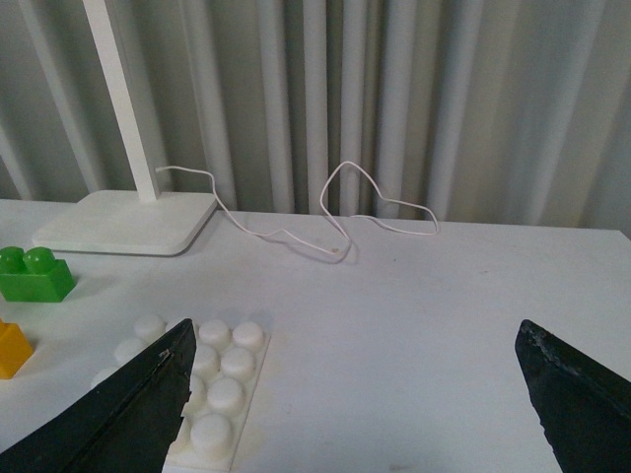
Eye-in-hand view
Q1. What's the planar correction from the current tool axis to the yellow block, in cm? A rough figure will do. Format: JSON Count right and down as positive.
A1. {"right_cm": -27, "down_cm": 19}

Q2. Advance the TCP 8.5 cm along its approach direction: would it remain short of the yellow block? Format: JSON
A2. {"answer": true}

